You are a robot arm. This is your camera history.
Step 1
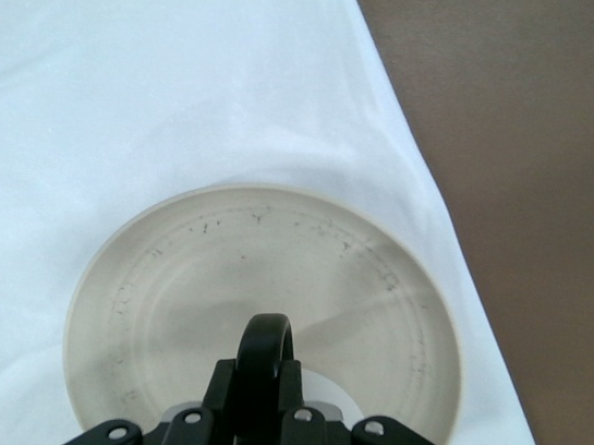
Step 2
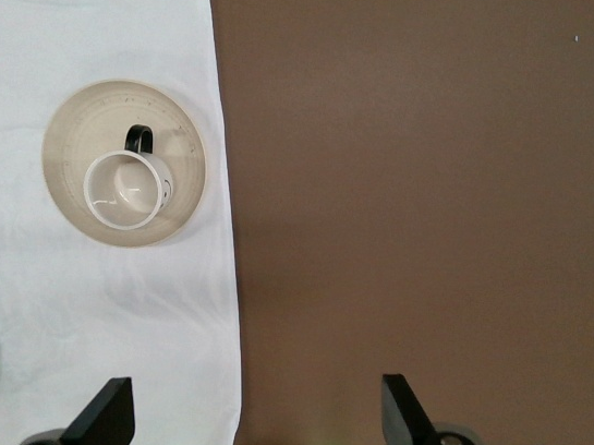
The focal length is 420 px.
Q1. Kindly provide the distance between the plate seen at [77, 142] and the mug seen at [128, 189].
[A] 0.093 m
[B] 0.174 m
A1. A

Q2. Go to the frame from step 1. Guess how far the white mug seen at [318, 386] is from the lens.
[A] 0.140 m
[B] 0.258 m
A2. B

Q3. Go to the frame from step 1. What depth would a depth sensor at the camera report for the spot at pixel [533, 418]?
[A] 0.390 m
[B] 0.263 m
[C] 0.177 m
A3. B

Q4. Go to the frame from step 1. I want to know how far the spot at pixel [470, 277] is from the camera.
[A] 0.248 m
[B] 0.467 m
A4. A

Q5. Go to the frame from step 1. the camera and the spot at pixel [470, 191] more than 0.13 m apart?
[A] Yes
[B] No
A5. A

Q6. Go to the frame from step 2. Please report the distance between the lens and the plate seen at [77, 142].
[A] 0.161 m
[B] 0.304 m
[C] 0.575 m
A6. C

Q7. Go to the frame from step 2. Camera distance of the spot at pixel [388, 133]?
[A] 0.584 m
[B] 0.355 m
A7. A

